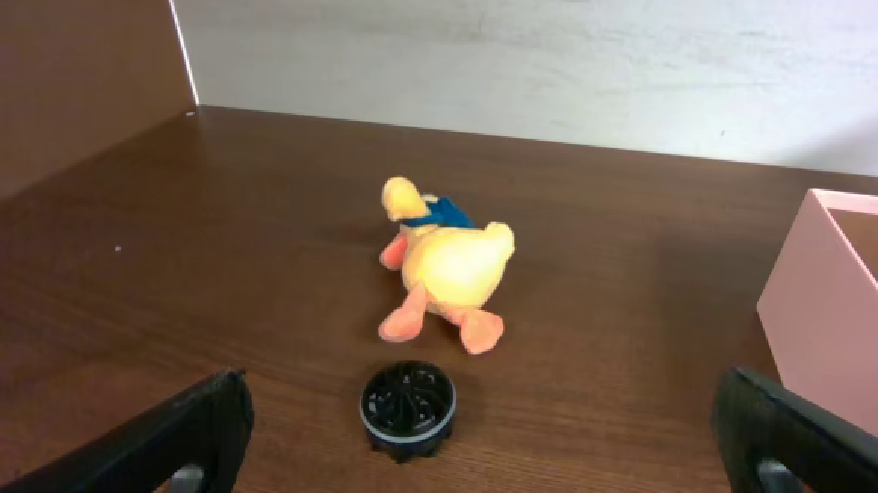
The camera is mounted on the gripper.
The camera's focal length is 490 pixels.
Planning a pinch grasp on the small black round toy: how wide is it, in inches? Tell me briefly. Maybe 1.9 in.
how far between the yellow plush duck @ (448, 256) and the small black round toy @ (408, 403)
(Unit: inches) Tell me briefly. 3.9 in
